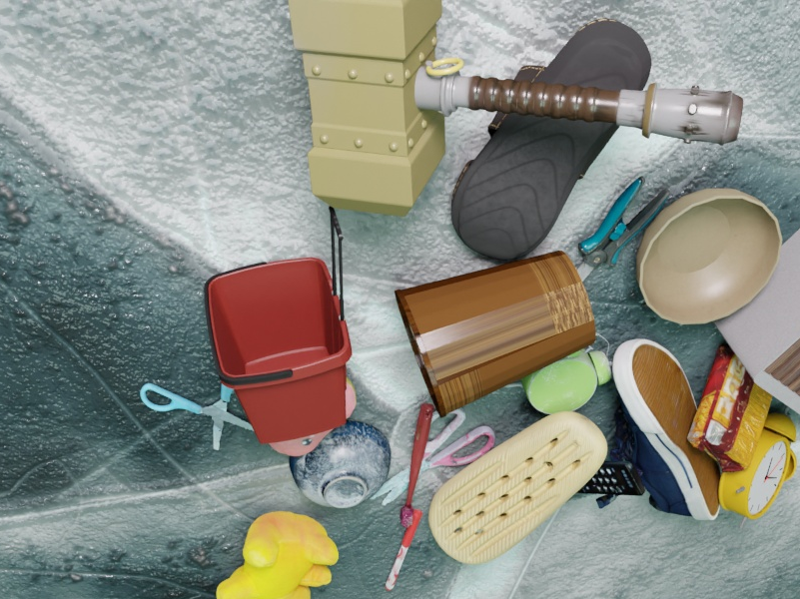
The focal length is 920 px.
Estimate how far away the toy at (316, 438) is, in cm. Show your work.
Edge pixels: (277, 452), (353, 386)
Real span across the view ≈ 10.6 cm
Apparent span = √((353 − 277)² + (452 − 386)²) = 101 px
Distance from the camera = focal length × real span / apparent span = 920 × 10.6 / 101 = 96.6 cm
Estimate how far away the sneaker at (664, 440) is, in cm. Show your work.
Edge pixels: (635, 339), (696, 519)
Real span across the view ≈ 22.5 cm
Apparent span = √((696 − 635)² + (519 − 339)²) = 190 px
Distance from the camera = focal length × real span / apparent span = 920 × 22.5 / 190 = 108.9 cm
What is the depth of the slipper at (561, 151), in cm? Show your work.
Edge pixels: (620, 22), (471, 250)
Real span across the view ≈ 24.4 cm
Apparent span = √((620 − 471)² + (250 − 22)²) = 272 px
Distance from the camera = focal length × real span / apparent span = 920 × 24.4 / 272 = 82.5 cm
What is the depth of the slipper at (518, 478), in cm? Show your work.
Edge pixels: (438, 544), (597, 427)
Real span across the view ≈ 23.1 cm
Apparent span = √((597 − 438)² + (544 − 427)²) = 197 px
Distance from the camera = focal length × real span / apparent span = 920 × 23.1 / 197 = 107.9 cm
